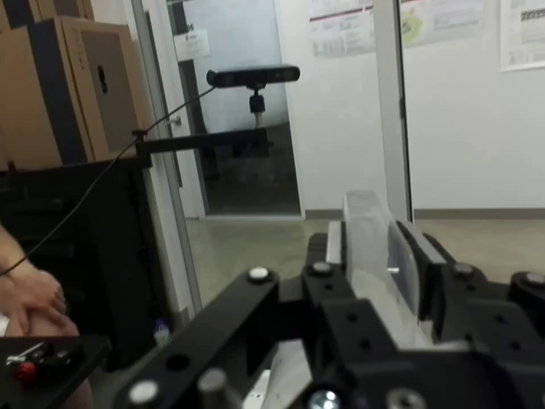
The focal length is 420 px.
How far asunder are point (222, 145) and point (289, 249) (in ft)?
6.919

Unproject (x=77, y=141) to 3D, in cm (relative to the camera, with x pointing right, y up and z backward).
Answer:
(-72.5, 23.4, -158.6)

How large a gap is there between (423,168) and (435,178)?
11.1 cm

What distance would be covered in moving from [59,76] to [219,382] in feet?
5.590

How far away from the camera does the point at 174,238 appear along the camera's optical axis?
1.964 m

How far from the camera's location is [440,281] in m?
0.129

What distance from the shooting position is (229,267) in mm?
2671

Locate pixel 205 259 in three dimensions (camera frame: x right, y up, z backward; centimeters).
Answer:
(-45.5, -37.7, -285.4)

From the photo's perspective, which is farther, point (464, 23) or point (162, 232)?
point (464, 23)

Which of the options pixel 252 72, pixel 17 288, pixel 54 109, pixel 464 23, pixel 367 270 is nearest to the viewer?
pixel 367 270

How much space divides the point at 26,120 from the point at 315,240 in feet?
6.033

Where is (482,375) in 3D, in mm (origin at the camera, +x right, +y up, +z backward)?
(45, -37, -88)

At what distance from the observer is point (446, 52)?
265.5 centimetres

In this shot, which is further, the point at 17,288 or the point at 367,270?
the point at 17,288

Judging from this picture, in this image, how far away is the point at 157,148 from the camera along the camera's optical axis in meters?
0.763

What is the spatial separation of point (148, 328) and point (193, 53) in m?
2.200

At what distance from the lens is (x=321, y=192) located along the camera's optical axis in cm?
314.8

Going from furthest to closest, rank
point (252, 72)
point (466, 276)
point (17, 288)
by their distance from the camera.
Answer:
point (17, 288)
point (252, 72)
point (466, 276)

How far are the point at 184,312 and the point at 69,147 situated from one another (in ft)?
3.002

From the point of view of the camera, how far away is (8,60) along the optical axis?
1.634m

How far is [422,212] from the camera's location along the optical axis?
9.962 feet

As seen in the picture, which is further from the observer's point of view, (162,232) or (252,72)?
(162,232)

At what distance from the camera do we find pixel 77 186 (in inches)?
62.54
